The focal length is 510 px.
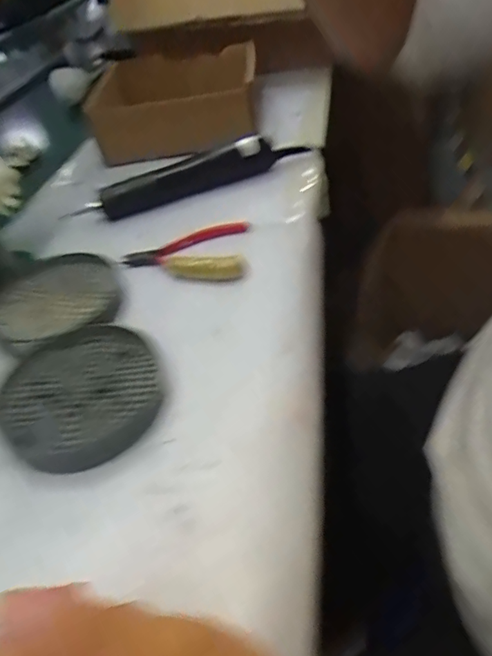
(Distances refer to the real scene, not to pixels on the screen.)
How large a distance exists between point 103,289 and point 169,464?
0.621 ft

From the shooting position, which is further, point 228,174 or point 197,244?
point 228,174

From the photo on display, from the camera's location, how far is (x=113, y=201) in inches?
21.17

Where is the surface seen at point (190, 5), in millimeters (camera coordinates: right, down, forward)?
(-94, -548, 872)

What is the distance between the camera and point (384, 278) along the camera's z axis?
3.569 ft

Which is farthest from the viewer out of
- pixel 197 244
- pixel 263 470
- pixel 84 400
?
pixel 197 244

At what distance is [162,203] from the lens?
55.8cm

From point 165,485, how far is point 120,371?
0.316 feet

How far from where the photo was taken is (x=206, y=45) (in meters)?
0.786

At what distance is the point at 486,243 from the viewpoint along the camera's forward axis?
128.9cm

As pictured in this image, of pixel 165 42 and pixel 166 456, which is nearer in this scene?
pixel 166 456

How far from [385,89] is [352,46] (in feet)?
1.569

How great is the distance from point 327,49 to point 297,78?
0.083m

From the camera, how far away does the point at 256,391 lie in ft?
1.120

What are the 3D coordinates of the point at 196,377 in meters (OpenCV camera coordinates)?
(-0.035, 0.035, 0.359)

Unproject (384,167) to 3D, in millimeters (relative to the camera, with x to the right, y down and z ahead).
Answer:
(236, -273, 875)

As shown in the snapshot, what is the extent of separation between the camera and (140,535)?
0.907 ft

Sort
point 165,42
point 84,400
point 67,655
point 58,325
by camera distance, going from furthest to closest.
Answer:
point 165,42, point 58,325, point 84,400, point 67,655

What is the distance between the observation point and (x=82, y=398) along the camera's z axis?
34.2 centimetres

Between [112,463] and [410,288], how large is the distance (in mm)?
994

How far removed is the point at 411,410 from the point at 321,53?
63.9 cm

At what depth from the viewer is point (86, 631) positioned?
161mm

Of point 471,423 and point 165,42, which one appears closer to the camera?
point 471,423
